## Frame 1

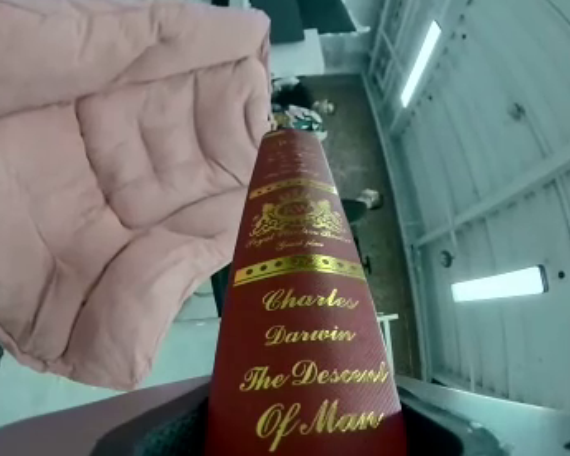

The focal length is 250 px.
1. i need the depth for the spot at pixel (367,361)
0.08 m
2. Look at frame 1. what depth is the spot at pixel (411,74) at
2.72 m
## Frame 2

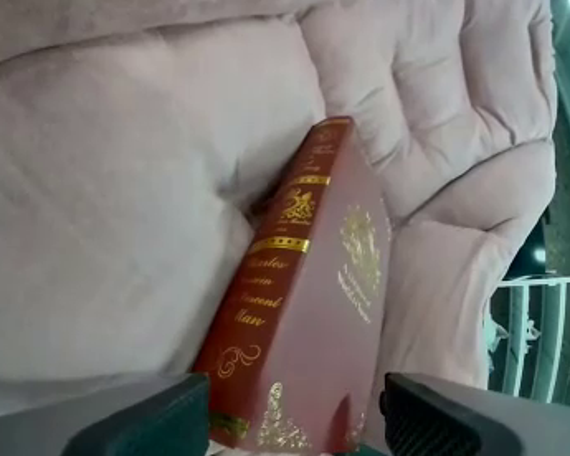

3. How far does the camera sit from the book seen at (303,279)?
0.14 m
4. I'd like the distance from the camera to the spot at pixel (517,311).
1.98 m
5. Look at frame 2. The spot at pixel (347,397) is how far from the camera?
0.13 m
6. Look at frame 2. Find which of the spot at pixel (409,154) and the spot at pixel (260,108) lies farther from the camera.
the spot at pixel (409,154)
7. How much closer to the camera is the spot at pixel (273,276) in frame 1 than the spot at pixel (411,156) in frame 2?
0.28 m
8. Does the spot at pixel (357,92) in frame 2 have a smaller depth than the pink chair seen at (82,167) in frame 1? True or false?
true
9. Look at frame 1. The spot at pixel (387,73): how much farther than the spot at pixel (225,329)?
3.79 m
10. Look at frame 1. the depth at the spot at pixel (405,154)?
3.99 m
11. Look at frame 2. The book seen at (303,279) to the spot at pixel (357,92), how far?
0.28 m
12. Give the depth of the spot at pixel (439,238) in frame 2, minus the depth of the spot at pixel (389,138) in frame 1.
-3.73 m
